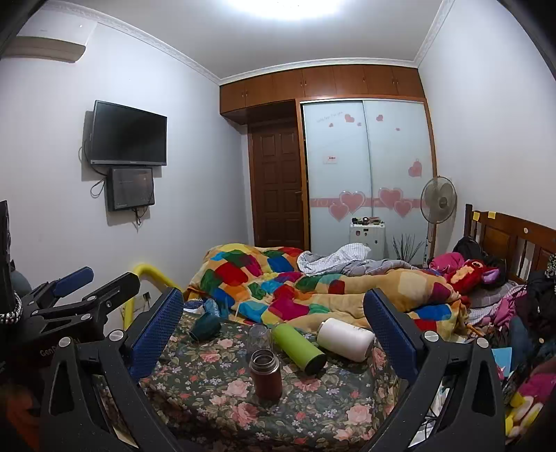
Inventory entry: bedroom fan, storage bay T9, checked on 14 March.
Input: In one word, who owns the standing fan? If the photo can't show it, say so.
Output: Unknown
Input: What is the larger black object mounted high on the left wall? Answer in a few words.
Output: A flat-screen television
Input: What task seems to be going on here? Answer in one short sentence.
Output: A gripper seems to be about to pick up one of the containers on the bed.
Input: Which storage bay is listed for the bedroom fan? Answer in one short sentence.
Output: The fan is listed in storage bay T9.
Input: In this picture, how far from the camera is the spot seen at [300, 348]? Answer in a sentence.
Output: That's 451 mm.
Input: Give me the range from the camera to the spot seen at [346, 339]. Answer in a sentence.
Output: I'd say 439 mm.
